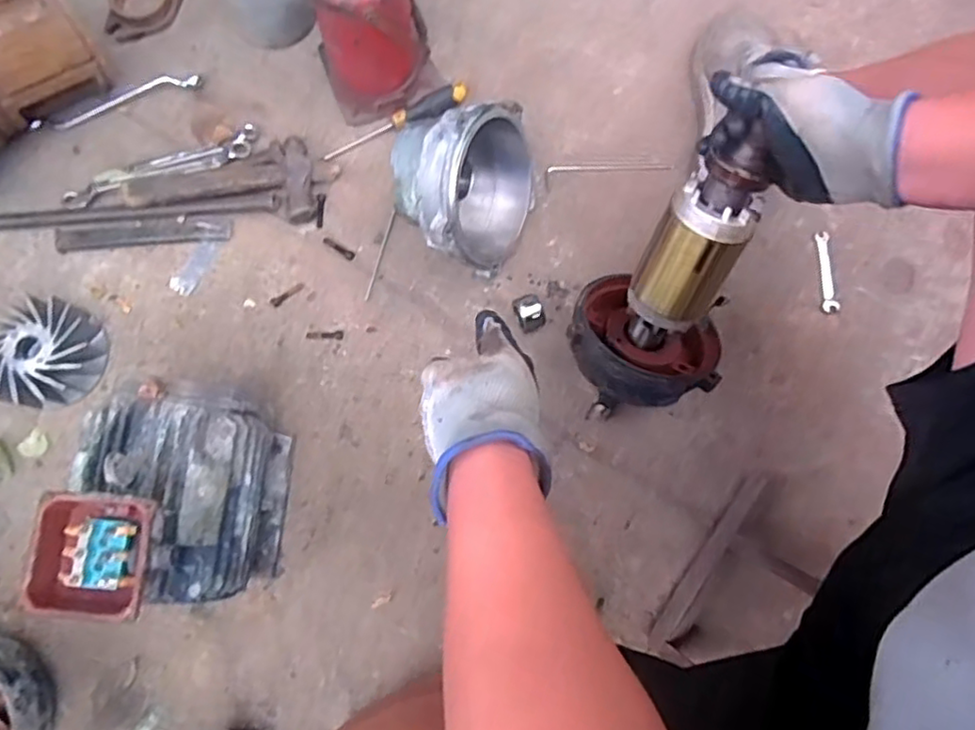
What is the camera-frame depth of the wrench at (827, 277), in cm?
89.3
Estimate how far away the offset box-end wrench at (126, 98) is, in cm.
93.1
